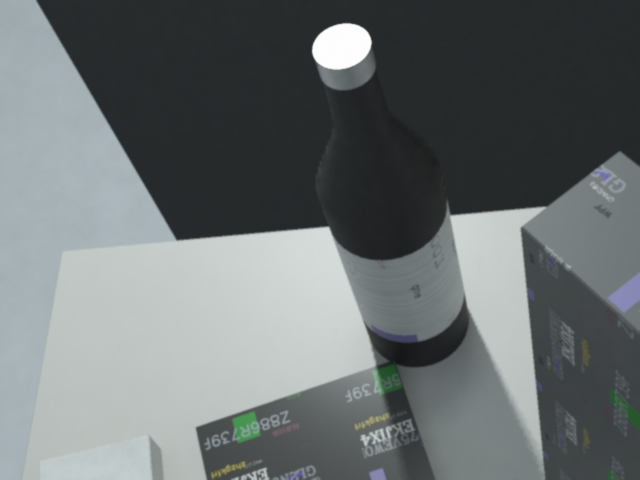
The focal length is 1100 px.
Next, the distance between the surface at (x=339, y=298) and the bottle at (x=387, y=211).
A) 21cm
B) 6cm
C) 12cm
A
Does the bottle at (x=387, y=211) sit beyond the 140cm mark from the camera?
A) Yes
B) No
B
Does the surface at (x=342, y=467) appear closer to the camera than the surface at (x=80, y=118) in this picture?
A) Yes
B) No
A
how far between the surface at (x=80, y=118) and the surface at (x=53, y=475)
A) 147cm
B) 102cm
A
